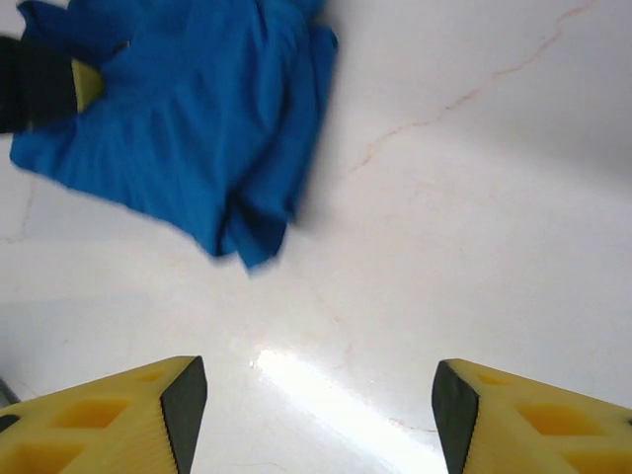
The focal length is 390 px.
**Question:** Quick check: how far is the spot at (x=450, y=166) from the spot at (x=610, y=28), in inches? Round it. Return JSON.
**Answer:** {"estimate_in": 4}

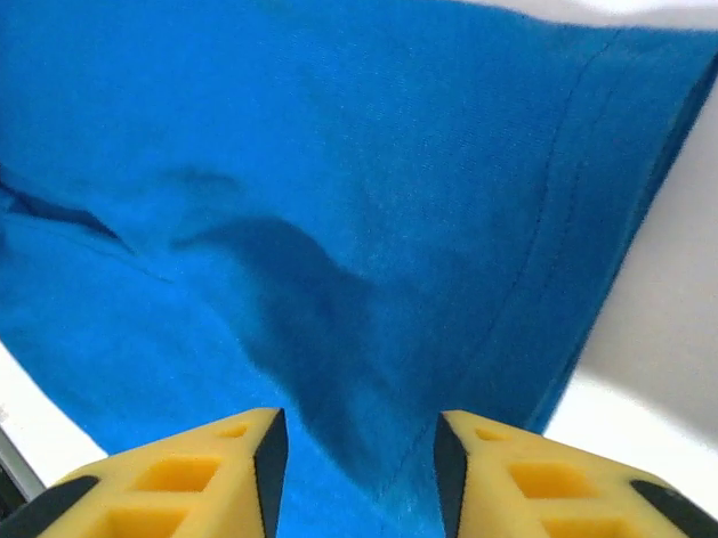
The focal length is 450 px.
**Question:** Quick check: how far is the spot at (x=79, y=286) from the spot at (x=513, y=399), in inches? Round it. Return JSON.
**Answer:** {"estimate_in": 9}

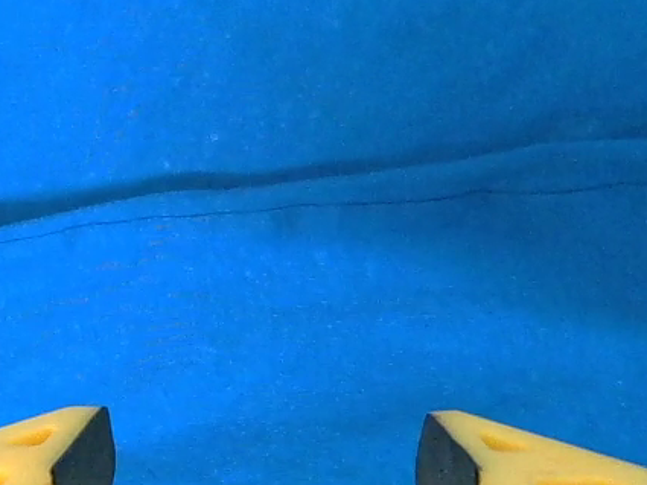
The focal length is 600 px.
**Question:** Quick check: how far is the spot at (x=463, y=462) from the spot at (x=259, y=411), in inches? Round it. Return JSON.
**Answer:** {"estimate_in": 5}

